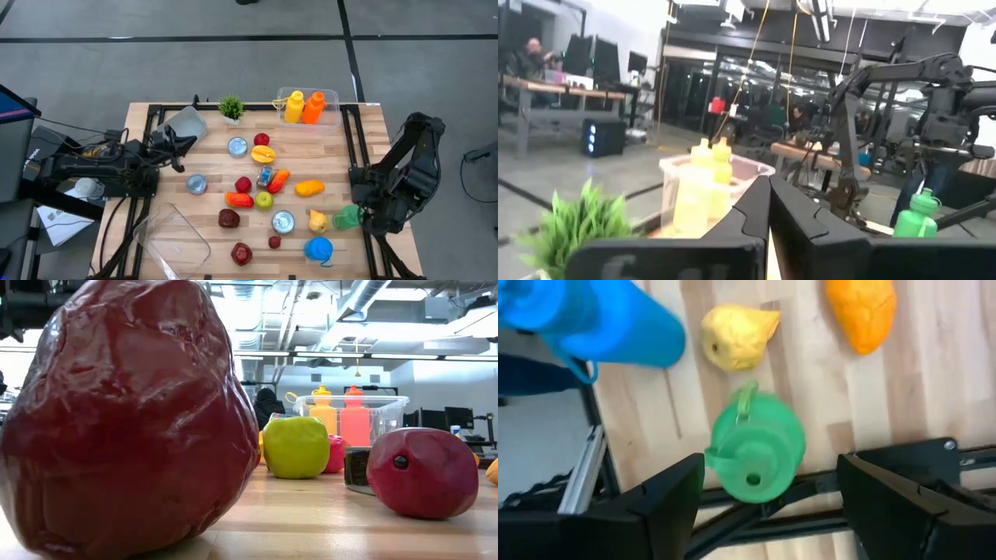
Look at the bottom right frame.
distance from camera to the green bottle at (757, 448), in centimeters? 13.9 cm
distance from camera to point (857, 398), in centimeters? 30.8 cm
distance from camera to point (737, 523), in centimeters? 25.1 cm
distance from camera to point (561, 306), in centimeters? 14.1 cm
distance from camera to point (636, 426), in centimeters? 33.8 cm
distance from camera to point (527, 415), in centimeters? 115.9 cm
